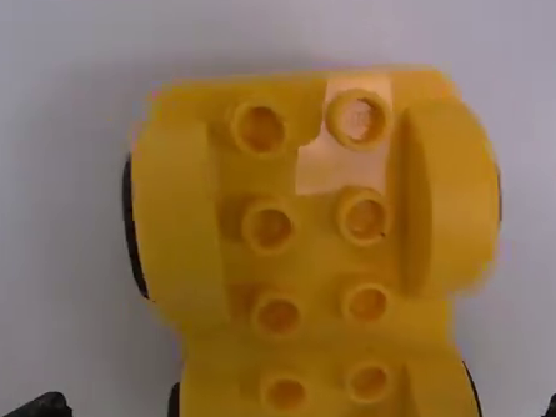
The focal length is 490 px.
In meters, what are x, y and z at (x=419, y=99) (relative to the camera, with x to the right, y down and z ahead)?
(0.023, -0.018, 0.079)

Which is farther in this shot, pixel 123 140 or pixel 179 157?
pixel 123 140

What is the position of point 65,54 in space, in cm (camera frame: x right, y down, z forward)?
(-3.9, -2.8, 9.4)

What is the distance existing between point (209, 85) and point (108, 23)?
2.9cm

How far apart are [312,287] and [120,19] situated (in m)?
0.060

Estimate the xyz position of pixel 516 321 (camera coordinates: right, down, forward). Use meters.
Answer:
(0.060, 0.028, 0.118)

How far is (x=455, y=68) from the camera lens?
0.330 ft

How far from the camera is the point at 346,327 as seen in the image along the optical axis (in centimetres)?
8.8

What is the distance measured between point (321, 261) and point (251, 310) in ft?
0.048

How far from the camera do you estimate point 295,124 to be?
78mm

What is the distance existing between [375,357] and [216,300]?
0.033m

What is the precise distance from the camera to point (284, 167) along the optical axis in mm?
80

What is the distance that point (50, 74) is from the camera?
0.309 feet

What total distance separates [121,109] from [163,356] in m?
0.055

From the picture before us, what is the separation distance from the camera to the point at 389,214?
8.1cm

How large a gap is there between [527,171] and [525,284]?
0.092 feet

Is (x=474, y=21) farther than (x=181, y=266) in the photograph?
Yes

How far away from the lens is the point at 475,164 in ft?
0.242

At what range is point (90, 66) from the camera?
94 mm

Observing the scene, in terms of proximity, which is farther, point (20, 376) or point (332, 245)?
point (20, 376)

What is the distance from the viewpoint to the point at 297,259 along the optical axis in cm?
8.4
